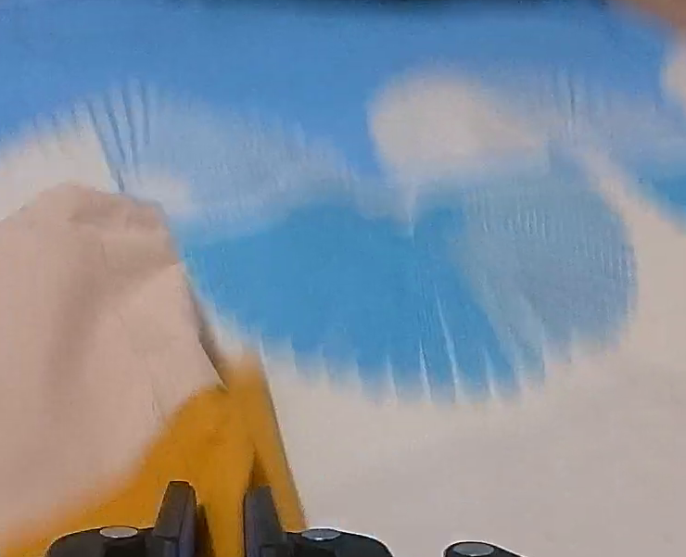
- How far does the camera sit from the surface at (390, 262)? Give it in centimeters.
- 35.1 cm
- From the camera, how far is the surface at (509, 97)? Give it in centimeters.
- 53.1 cm
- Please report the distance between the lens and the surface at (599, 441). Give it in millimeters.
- 267 mm
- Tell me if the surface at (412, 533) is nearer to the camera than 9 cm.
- No
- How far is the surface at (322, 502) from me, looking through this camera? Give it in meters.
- 0.238 m
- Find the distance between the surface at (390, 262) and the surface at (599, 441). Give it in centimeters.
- 13.8 cm
